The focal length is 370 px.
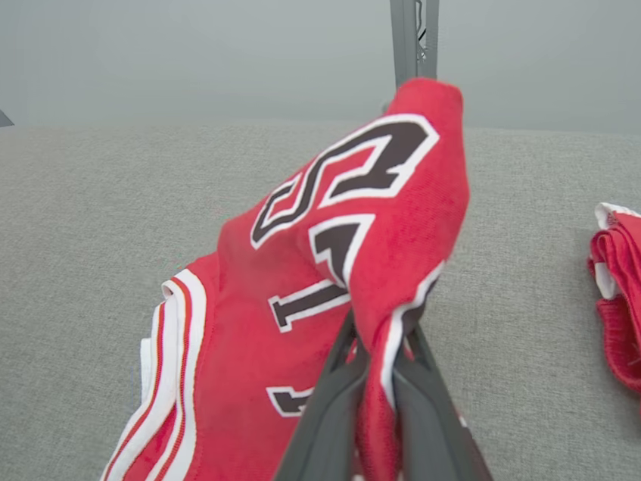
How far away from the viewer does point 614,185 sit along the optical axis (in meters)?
0.277

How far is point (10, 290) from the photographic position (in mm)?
318

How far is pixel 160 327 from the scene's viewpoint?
23.2 cm

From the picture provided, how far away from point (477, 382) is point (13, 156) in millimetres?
570

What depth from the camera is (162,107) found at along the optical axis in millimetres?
802

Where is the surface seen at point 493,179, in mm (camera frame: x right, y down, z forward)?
(147, -53, 302)

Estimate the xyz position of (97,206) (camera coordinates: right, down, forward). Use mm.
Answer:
(-203, -31, 369)

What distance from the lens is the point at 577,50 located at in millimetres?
488

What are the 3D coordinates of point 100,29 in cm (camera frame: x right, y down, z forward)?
(-38.5, -37.1, 70.4)

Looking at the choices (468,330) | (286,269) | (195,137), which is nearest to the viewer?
(286,269)

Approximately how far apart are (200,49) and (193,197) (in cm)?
44.6

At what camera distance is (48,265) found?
1.075ft

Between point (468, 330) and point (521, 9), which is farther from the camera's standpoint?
point (521, 9)

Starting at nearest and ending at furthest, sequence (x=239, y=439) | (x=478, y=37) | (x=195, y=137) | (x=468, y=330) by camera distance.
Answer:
(x=239, y=439) → (x=468, y=330) → (x=195, y=137) → (x=478, y=37)

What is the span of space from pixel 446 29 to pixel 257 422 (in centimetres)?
59.3

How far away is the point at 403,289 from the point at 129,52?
82.3 cm

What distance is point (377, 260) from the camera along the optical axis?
0.077 m

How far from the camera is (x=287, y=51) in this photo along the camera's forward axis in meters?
0.632

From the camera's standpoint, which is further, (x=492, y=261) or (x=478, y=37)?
(x=478, y=37)

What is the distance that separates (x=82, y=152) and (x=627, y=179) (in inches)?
21.91

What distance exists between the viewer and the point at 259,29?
0.617 metres

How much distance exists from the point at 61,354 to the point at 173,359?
0.372ft

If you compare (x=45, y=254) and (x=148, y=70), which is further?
(x=148, y=70)
